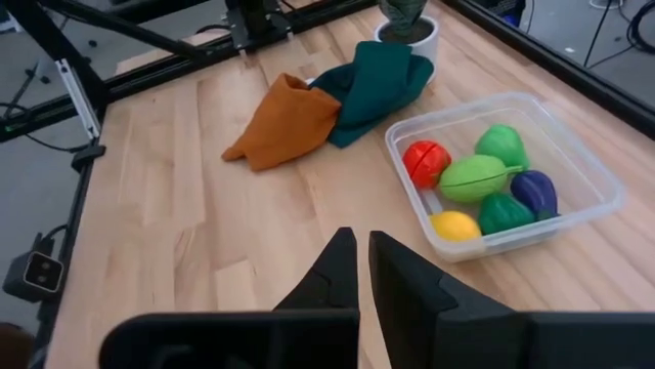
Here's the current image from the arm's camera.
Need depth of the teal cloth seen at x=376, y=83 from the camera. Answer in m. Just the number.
0.45
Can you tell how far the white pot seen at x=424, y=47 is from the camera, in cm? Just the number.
47
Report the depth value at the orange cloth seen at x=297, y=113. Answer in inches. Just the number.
17
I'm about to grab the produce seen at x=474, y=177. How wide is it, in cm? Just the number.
4
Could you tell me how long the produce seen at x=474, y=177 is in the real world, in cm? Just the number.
7
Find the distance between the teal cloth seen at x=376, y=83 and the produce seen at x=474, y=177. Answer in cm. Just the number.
19
